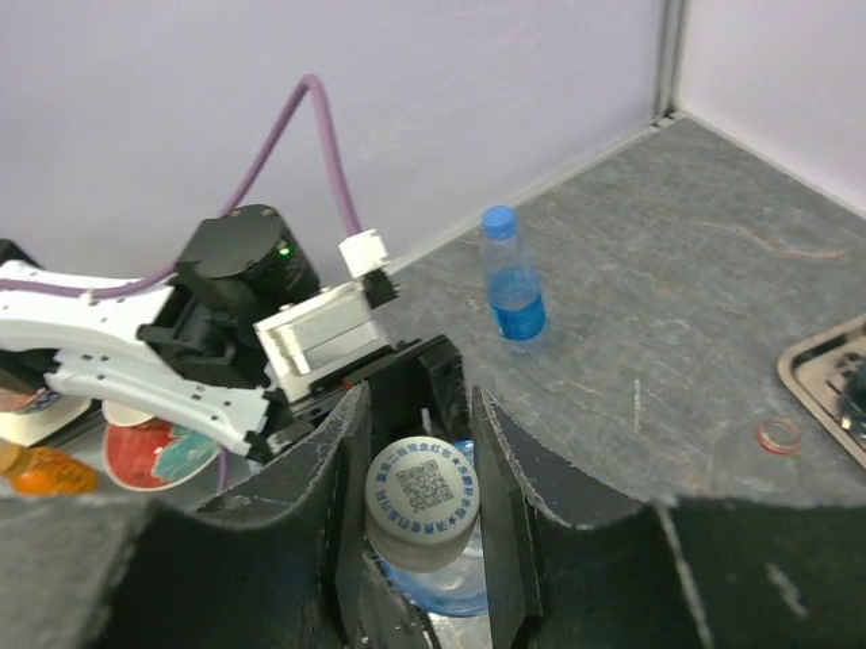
<question>If the camera's view of one object were obstructed by the other after lining them up, which would be doing the obstructing, the blue cap at (497, 222) or the white cap at (422, 499)?</question>
<answer>the white cap</answer>
<question>With y measured downward from the top of the image, whose center has the lower y number, the bottle at (516, 300) or the white cap at (422, 499)?</question>
<answer>the bottle</answer>
<question>Would a stick that only spans the distance from the camera to the white cap at (422, 499) be long enough to touch the bottle at (516, 300) from the camera?</question>
<answer>no</answer>
